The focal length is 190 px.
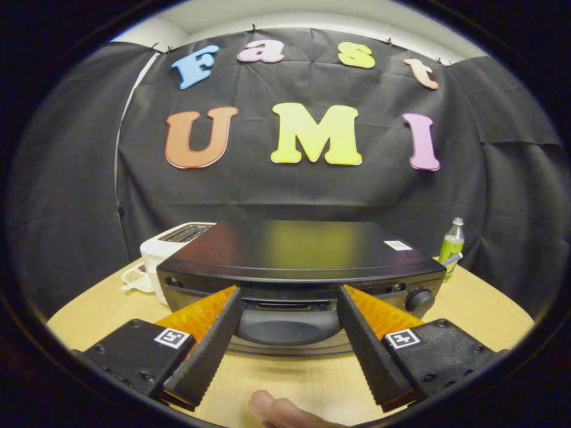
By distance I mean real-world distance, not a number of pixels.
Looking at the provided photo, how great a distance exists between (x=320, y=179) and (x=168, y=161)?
64.1 centimetres

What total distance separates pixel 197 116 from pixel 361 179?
76.7 cm

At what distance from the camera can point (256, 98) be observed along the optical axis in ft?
2.355

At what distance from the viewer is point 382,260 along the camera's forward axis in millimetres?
194

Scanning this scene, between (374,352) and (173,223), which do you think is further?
(173,223)

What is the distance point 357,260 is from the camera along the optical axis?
0.653 ft

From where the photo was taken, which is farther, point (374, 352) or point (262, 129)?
point (262, 129)

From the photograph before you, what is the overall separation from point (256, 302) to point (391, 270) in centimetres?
13.8

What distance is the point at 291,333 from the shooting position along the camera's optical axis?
0.382ft

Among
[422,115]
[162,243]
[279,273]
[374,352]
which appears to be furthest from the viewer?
[422,115]

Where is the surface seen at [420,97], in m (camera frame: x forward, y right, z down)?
(0.667, 0.711, -0.737)

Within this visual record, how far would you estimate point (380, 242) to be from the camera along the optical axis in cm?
25.0

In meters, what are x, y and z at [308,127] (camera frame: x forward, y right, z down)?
(0.721, 0.090, -0.406)

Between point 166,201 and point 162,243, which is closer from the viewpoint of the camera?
point 162,243

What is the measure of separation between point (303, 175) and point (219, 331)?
68.2 centimetres

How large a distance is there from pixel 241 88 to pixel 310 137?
1.448 feet

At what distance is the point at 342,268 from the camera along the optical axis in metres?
0.181

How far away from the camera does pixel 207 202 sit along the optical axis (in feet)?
2.328

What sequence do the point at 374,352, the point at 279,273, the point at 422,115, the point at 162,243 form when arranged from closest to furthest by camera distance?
1. the point at 374,352
2. the point at 279,273
3. the point at 162,243
4. the point at 422,115

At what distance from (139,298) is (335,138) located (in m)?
0.889

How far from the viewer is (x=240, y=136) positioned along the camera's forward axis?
2.343 ft

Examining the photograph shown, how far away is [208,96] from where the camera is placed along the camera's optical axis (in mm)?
709

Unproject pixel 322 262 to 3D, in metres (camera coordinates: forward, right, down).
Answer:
(0.197, 0.039, 0.058)
